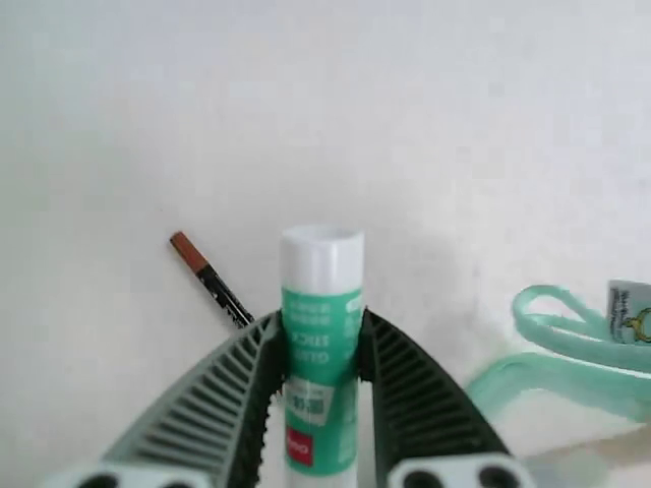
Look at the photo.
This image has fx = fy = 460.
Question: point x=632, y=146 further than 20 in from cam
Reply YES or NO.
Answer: NO

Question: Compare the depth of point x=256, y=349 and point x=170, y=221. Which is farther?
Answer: Between point x=256, y=349 and point x=170, y=221, the object deeper in the scene is point x=170, y=221.

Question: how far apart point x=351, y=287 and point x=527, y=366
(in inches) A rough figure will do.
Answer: A straight line from point x=351, y=287 to point x=527, y=366 would be 7 in long.

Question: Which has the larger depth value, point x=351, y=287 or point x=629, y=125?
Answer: Between point x=351, y=287 and point x=629, y=125, the greater distance from the camera belongs to point x=629, y=125.

